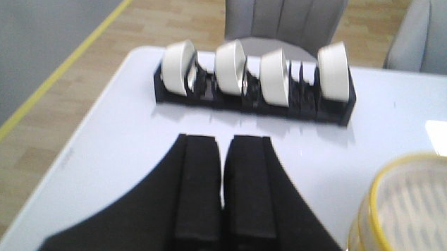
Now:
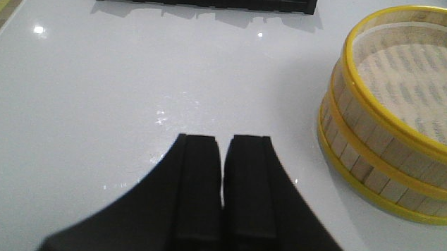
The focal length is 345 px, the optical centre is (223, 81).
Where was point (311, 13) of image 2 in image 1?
[345, 125]
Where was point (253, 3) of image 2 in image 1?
[291, 114]
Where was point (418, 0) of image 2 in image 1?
out of view
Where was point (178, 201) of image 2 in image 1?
on the gripper
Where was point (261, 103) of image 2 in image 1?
hidden
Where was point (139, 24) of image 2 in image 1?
[191, 129]
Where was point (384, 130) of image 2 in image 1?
out of view
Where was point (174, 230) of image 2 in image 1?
on the gripper
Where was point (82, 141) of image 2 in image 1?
hidden
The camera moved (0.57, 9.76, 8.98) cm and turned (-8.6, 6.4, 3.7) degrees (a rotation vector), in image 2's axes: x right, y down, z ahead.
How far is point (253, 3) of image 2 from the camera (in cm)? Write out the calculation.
In image 1: (291, 114)
Lens distortion: small
Corrected for the turn = (291, 114) rotated by (8.6, -6.4, -3.7) degrees = (252, 59)
Shift in y = 59 − 3 = 56 px
Pixels from centre = 59 − 81 = -22 px
Depth = (focal length × move down − pixels from centre × move ahead) / shift = (345 × 9.76 − (-22) × 8.98) / 56 = (3367.2 − (-197.56)) / 56 = 3564.76 / 56 = 63.7 cm
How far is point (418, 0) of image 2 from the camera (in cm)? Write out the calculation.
In image 1: out of view, so can't triangulate
Depth ≈ 70.0 cm
